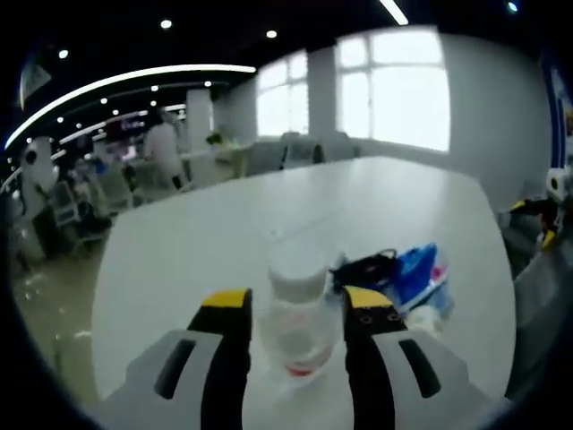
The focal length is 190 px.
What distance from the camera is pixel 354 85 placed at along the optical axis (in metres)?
2.31

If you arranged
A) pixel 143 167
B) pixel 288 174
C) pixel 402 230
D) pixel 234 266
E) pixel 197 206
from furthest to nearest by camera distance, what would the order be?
pixel 143 167 → pixel 288 174 → pixel 197 206 → pixel 402 230 → pixel 234 266

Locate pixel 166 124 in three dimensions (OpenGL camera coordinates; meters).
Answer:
(-1.619, 1.084, -1.819)

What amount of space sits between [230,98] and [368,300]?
6255 mm

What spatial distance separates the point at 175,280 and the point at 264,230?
0.824 ft

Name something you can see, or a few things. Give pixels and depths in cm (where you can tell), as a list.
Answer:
- table (269, 224): 50.9 cm
- plastic packet (421, 273): 25.7 cm
- bottle (298, 315)

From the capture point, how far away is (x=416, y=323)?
0.16 m

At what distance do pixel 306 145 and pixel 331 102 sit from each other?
98.0 cm

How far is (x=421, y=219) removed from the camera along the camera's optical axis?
50.7cm

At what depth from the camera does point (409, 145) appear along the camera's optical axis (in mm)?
2034

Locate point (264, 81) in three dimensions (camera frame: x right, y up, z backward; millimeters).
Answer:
(-697, 2997, -3662)

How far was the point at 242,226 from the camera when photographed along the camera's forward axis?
498mm

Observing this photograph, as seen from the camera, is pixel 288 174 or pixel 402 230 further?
pixel 288 174

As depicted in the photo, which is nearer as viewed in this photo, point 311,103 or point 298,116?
point 311,103

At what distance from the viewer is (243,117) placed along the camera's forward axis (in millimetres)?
4647

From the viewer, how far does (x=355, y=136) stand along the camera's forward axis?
8.542 ft

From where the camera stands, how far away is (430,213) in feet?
1.79

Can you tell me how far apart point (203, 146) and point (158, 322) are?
5439mm
